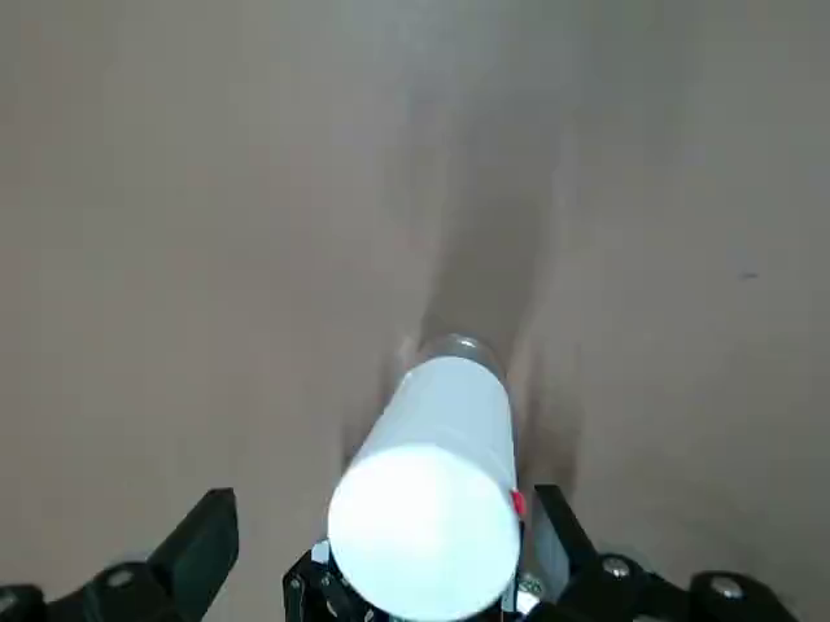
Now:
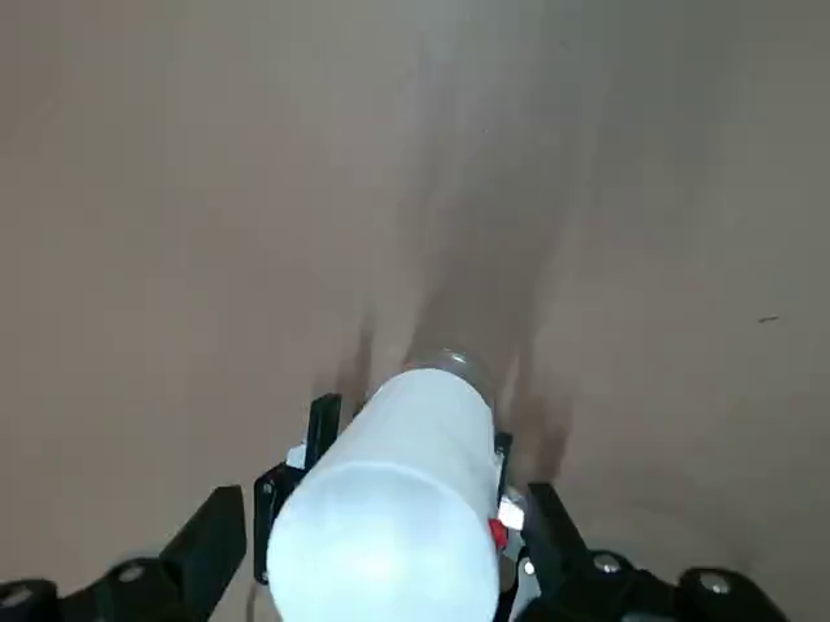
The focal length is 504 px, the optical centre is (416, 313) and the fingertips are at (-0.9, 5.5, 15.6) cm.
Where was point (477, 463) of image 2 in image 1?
[497, 441]
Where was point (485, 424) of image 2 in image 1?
[501, 403]
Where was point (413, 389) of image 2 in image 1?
[433, 375]
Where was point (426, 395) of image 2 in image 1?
[445, 380]
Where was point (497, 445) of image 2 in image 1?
[513, 432]
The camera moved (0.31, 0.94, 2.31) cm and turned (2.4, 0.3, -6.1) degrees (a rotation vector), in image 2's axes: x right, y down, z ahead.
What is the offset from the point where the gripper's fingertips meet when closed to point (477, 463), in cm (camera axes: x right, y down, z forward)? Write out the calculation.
Match in image 1: (497, 441)
Lens distortion: small
With the camera's turn undone = (497, 441) rotated by (-2.4, -0.3, 6.1) degrees = (480, 471)
Disparity in y = 471 - 463 = 8 px, too small to triangulate
Depth by eye ≈ 14.3 cm
Right of the camera = (x - centre x) · depth / focal length = (477 - 416) · 14.3 / 504 = 1.7 cm
Down from the camera = (y - centre y) · depth / focal length = (463 - 313) · 14.3 / 504 = 4.3 cm
From the fingertips = (right, down, depth) - fingertips = (1.7, 4.3, 14.3) - (-0.9, 5.5, 15.6) = (2.6, -1.2, -1.3) cm
Would closing now pinch that exact spot? maybe
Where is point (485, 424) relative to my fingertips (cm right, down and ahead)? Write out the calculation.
Match in image 1: (501, 403)
Lens distortion: small
With the camera's turn undone = (501, 403) rotated by (-2.4, -0.3, 6.1) degrees = (488, 433)
Disparity in y = 433 - 424 = 9 px, too small to triangulate
Depth by eye ≈ 18.7 cm
Right of the camera = (x - centre x) · depth / focal length = (485 - 416) · 18.7 / 504 = 2.6 cm
Down from the camera = (y - centre y) · depth / focal length = (424 - 313) · 18.7 / 504 = 4.1 cm
From the fingertips = (right, down, depth) - fingertips = (2.6, 4.1, 18.7) - (-0.9, 5.5, 15.6) = (3.5, -1.4, 3.1) cm
Would closing now pinch that exact spot? no
